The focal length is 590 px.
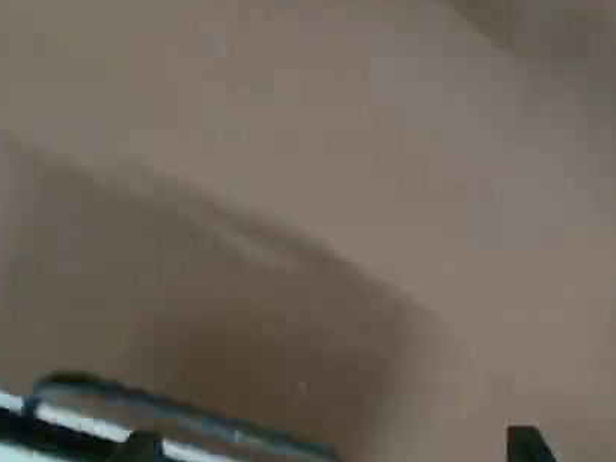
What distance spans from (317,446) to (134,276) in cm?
19.5

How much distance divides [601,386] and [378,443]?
204mm

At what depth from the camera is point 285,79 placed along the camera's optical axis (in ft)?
1.448

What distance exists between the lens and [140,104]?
17.13 inches

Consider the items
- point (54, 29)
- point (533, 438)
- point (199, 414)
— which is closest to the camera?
point (533, 438)

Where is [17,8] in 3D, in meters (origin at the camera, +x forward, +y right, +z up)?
(0.423, -0.199, 0.154)

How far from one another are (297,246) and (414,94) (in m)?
0.150

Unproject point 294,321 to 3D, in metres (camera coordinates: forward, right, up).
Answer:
(0.459, -0.010, -0.070)

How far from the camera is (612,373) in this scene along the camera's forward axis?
0.488 metres

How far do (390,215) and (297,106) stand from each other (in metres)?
0.111

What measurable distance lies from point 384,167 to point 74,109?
0.751 feet

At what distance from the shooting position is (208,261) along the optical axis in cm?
44.9

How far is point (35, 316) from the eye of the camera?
1.453 feet

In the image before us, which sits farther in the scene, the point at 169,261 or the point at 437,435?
the point at 437,435

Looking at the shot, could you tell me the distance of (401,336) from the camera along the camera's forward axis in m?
0.468

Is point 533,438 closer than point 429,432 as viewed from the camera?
Yes

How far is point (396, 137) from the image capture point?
452 mm

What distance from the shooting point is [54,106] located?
43.1cm

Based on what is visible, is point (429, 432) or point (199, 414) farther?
point (429, 432)

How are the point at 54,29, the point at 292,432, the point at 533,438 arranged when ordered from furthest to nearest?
the point at 292,432 > the point at 54,29 > the point at 533,438

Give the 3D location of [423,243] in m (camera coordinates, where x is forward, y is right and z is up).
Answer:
(0.462, 0.093, -0.010)

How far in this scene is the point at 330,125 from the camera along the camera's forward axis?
0.447 meters

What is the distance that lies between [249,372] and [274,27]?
0.263 metres
